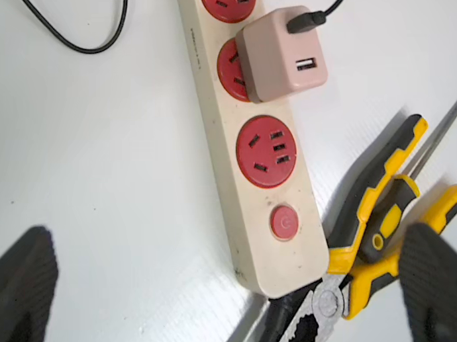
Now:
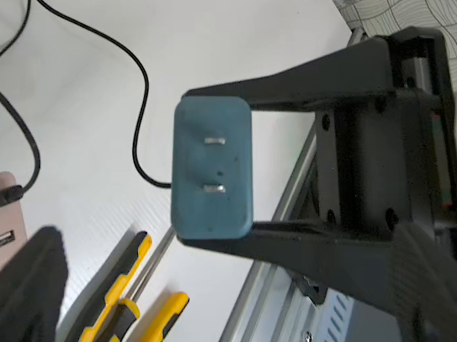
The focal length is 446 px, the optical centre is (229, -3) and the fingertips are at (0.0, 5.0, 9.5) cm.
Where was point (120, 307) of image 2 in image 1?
[398, 182]
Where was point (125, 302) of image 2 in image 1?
[403, 178]
